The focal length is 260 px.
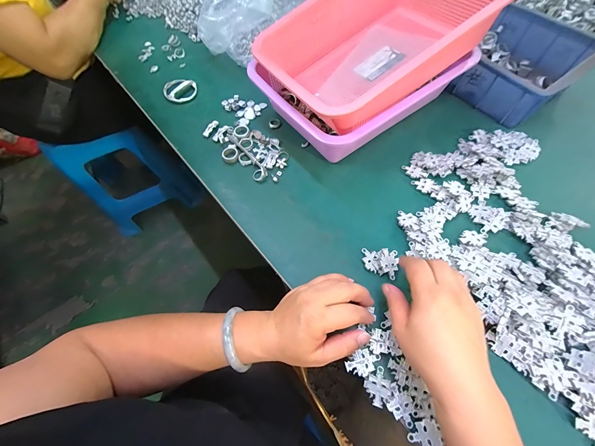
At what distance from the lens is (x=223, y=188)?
0.39 m

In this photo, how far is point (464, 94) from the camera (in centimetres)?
43.9

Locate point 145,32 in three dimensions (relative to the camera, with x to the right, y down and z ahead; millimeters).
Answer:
(-362, -454, 621)

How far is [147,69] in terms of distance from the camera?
52.8 cm

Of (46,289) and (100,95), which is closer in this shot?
(100,95)

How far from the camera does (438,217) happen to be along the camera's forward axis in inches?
13.54

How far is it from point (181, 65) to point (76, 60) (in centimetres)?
22.3

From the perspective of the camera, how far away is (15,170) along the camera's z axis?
1.28 m

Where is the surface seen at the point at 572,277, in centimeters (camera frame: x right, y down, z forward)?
(30.2, 6.0, 28.6)

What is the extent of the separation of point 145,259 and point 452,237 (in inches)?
46.05

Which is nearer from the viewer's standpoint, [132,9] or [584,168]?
[584,168]

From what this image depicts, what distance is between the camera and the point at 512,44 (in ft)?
1.55

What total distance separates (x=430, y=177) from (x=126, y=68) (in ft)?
2.05

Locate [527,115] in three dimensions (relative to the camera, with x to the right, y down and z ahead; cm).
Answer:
(35.3, -16.5, 40.0)

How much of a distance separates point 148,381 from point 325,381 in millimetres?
589

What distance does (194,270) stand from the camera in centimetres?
112.1

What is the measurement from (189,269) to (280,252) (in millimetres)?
893

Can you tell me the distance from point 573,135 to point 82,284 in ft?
5.00

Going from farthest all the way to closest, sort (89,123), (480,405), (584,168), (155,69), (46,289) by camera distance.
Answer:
(46,289), (89,123), (155,69), (584,168), (480,405)

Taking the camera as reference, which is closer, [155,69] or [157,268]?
[155,69]

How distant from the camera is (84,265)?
113.3cm

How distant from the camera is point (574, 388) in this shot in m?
0.25

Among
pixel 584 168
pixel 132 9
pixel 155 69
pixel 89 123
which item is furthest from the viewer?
pixel 89 123
